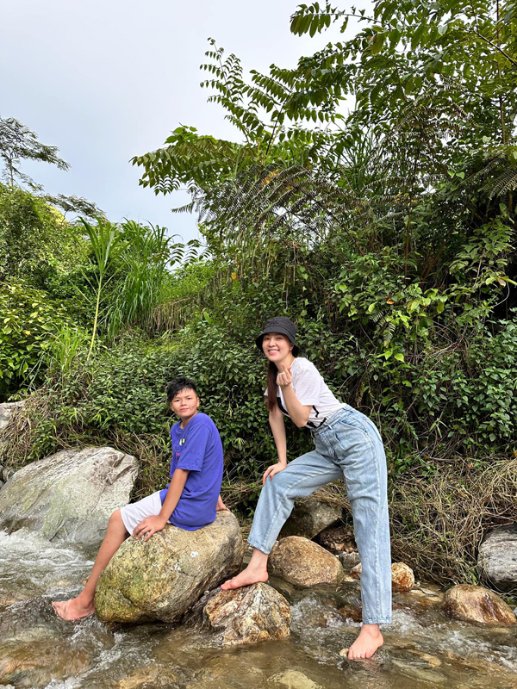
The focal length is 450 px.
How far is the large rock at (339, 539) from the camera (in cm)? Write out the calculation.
Edge pixels: (315, 539), (354, 539)
Actual size ≈ 35.5 cm
Size in pixels = 354 - 315 = 39 px
Depth = focal length * actual size / size in pixels = 450 * 35.5 / 39 = 409.6 cm
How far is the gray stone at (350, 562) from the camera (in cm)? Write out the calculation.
Edge pixels: (339, 560), (360, 560)
Actual size ≈ 18.2 cm
Size in pixels = 360 - 339 = 21 px
Depth = focal length * actual size / size in pixels = 450 * 18.2 / 21 = 390.0 cm
